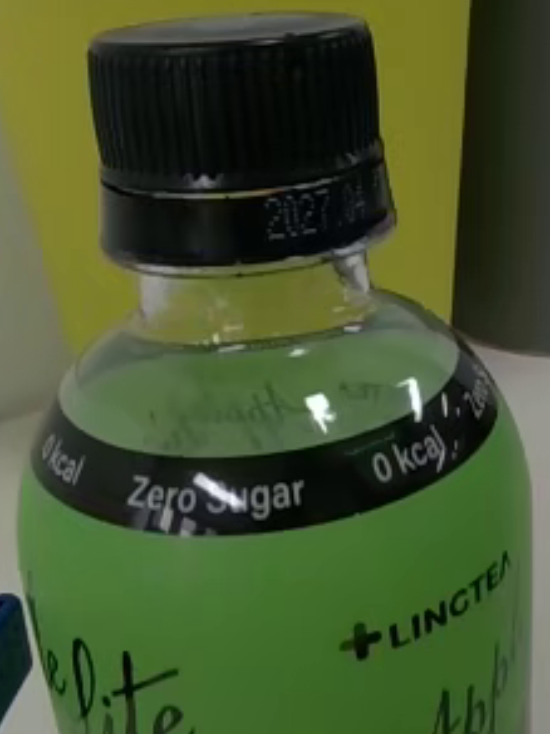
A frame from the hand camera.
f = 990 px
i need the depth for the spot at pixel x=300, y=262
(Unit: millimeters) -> 101 mm.
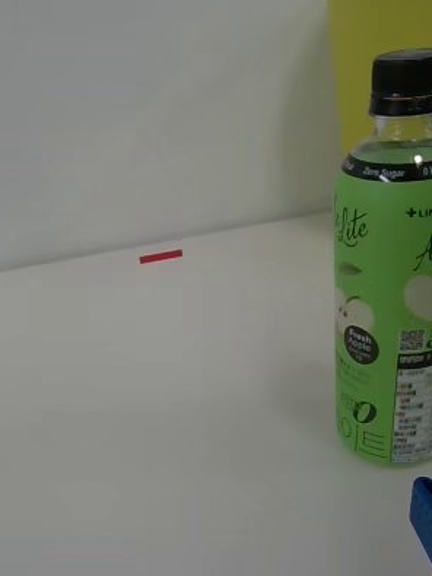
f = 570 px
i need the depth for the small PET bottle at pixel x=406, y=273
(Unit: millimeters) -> 257 mm.
